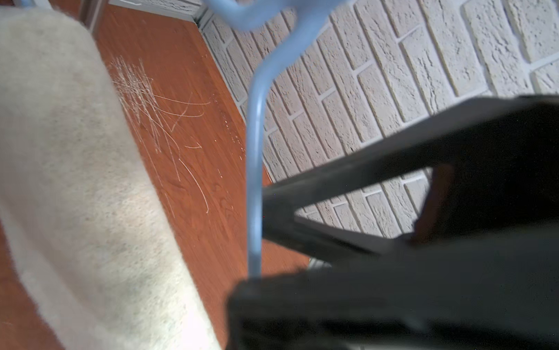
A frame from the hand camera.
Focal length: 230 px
| greater camera distance (the point at (198, 178), the cream scarf at (71, 188)) | The point at (198, 178). |
| greater camera distance (the point at (128, 230), the point at (318, 109)) | The point at (318, 109). |
| greater camera distance (the point at (392, 62), the point at (371, 226)) | The point at (371, 226). |
| greater camera distance (the point at (352, 31), the point at (148, 220)) | The point at (352, 31). |
| the point at (392, 62) ↔ the cream scarf at (71, 188) distance | 56.9cm. |
| straight-line distance the point at (371, 226) to the point at (318, 109) | 31.7cm. |
